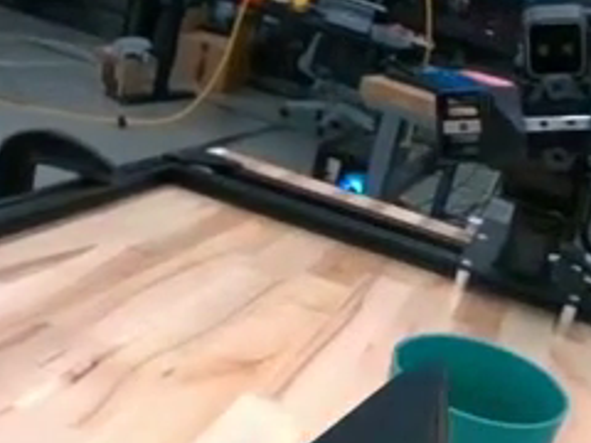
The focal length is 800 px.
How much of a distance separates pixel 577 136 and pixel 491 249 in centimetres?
23.4

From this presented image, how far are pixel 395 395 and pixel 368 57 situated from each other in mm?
4078

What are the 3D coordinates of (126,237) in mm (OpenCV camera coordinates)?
(-130, 14, 694)

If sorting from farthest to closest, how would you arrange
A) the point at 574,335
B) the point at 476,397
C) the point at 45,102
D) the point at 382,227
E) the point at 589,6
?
1. the point at 45,102
2. the point at 382,227
3. the point at 574,335
4. the point at 589,6
5. the point at 476,397

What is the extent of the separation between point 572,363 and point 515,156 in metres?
0.20

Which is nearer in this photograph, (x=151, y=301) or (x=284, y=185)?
(x=151, y=301)

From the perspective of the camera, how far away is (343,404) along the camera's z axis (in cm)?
50.0

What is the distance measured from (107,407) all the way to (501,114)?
12.79 inches

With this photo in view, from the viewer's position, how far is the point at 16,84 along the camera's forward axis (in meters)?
4.66

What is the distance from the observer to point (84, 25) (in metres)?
5.59

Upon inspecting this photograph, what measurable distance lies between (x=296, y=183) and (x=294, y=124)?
3803 millimetres

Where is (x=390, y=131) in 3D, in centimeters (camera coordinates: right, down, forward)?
(26.8, -24.7, 221.3)

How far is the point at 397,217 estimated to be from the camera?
89.2 cm

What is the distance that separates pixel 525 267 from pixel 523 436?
475 mm

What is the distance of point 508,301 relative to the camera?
0.74 metres

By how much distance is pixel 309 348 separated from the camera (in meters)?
0.57

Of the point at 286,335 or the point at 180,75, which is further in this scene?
the point at 180,75

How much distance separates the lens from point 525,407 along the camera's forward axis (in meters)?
0.35

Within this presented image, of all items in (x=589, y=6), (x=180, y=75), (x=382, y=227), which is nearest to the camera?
(x=589, y=6)

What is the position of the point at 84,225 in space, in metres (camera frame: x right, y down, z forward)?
(-0.163, 0.004, 0.698)

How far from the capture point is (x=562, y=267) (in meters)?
0.75

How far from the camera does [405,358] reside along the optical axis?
347mm

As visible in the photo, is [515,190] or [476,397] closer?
[476,397]
